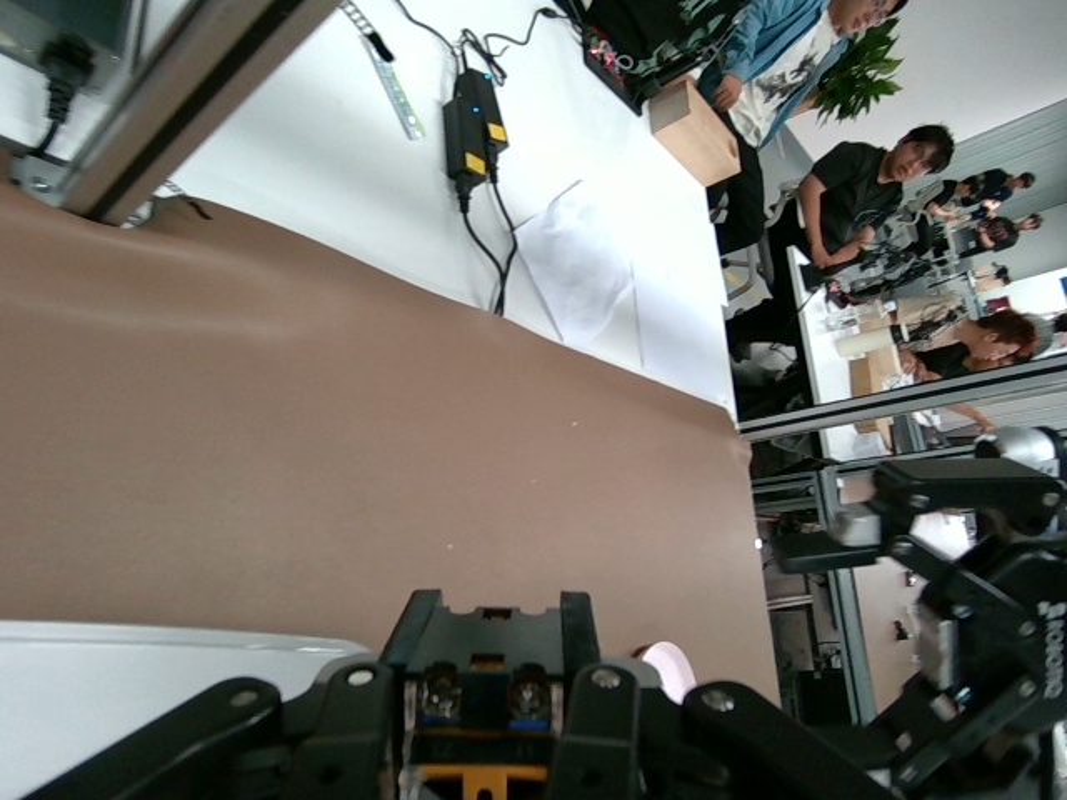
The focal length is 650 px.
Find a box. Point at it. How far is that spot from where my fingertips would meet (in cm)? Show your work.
Where the fingertips would meet: at (498, 651), depth ≈ 16.4 cm
Box: at (687, 125), depth ≈ 135.5 cm
Forward = object depth - fingertip depth = 135.5 - 16.4 = 119.1 cm
Right of the fingertips ≈ 32.4 cm
Down from the fingertips ≈ -65.5 cm
Straight-line distance = √(forward² + right² + down²) = √(119.1² + 32.4² + (-65.5)²) = 139.7 cm
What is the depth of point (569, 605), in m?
0.15
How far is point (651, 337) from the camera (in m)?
1.14
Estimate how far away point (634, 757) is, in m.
0.09
